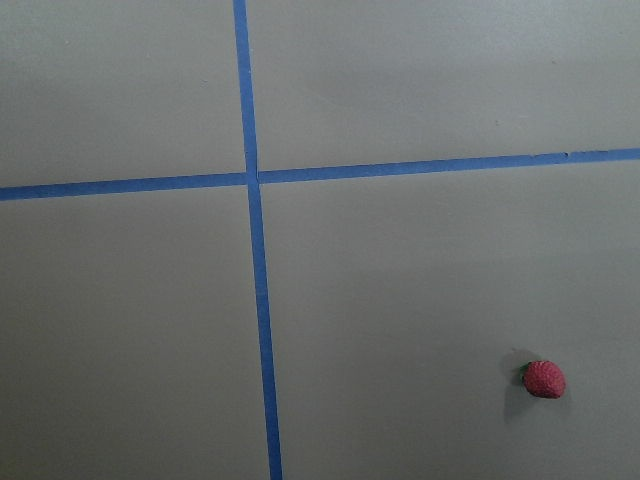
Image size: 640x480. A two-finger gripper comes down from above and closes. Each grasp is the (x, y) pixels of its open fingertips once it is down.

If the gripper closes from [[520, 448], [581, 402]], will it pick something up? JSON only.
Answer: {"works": false, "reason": "misses"}

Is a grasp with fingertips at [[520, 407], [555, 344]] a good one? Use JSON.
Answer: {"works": true}

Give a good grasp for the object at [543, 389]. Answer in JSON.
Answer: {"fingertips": [[523, 403], [552, 348]]}

